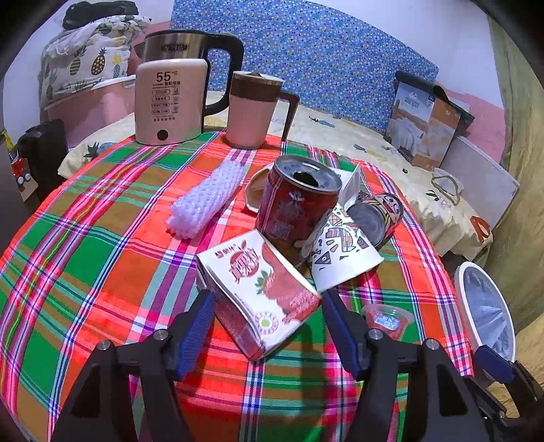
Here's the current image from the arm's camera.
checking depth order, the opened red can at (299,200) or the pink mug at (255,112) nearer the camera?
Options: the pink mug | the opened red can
the opened red can
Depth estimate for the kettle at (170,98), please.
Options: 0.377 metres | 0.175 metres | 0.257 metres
0.257 metres
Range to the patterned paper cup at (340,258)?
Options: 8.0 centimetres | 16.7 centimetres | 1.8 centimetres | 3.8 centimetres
16.7 centimetres
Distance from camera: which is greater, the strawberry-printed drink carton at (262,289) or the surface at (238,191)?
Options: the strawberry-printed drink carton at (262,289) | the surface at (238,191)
the surface at (238,191)
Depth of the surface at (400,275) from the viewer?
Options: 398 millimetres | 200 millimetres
200 millimetres
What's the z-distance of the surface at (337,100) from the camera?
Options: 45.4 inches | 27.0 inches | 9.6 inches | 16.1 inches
45.4 inches
